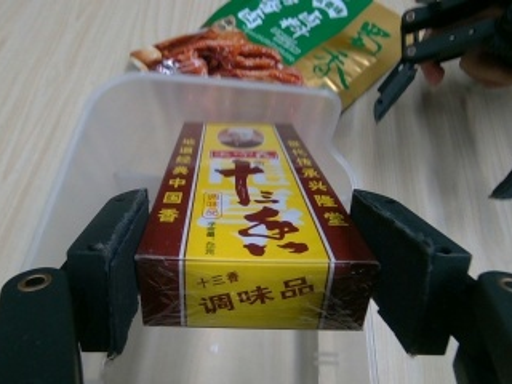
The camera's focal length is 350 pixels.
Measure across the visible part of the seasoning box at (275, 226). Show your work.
Real size ~ 5.5 cm
Edges: (147, 223), (356, 228)
Size in the image = sqrt((356 - 147)**2 + (228 - 223)**2) = 209 px
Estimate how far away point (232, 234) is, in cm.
8.8
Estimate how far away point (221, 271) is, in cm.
8.0
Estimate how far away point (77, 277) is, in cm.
6.9
